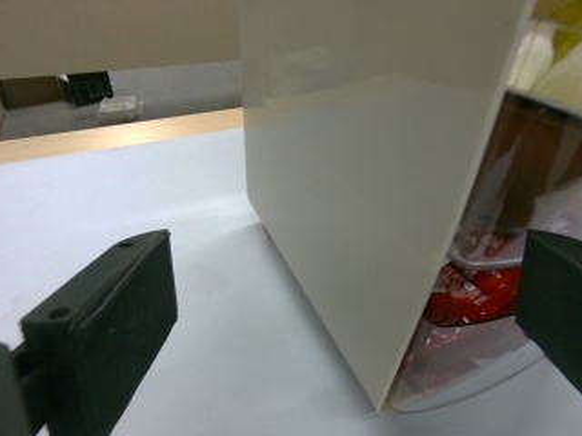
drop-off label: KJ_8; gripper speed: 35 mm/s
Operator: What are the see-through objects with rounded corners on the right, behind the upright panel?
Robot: They are clear plastic containers with things inside.
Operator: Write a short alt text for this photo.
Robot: Robot gripper facing a panel and clear containers on a table
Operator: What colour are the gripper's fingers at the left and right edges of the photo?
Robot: The gripper's fingers are black.
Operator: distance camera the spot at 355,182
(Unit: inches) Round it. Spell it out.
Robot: Five inches.
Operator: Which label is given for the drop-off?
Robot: KJ_8
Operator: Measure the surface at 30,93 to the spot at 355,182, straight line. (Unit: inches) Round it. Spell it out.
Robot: Eighty-six inches.
